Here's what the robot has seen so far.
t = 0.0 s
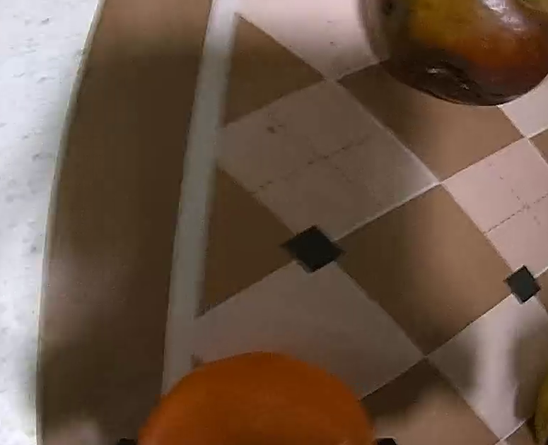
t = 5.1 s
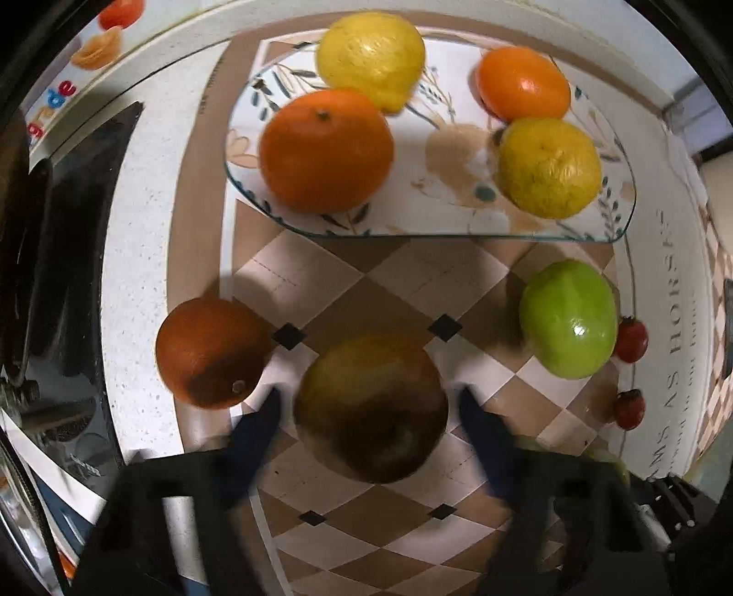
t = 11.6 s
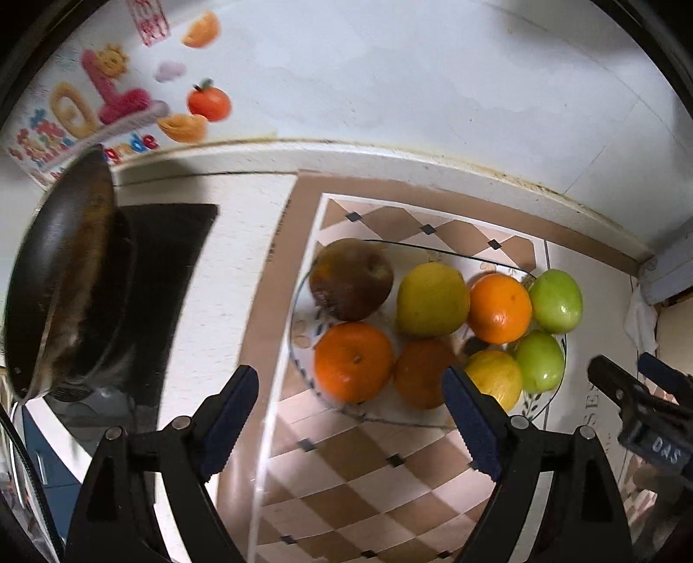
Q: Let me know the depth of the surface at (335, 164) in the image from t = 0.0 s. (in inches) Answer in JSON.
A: {"value_in": 5.2}
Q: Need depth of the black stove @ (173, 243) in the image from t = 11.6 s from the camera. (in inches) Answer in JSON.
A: {"value_in": 11.2}
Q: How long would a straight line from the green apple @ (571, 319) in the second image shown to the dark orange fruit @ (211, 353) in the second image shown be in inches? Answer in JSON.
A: {"value_in": 6.1}
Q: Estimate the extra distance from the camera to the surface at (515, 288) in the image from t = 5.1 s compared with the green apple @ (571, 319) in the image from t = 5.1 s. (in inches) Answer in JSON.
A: {"value_in": 1.8}
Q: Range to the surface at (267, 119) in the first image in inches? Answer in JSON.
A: {"value_in": 5.2}
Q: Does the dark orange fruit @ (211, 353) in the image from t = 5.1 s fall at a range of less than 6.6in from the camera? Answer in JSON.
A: {"value": true}
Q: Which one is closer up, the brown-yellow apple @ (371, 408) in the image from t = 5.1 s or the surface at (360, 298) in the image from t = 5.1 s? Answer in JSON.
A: {"value": "brown-yellow apple @ (371, 408) in the image from t = 5.1 s"}
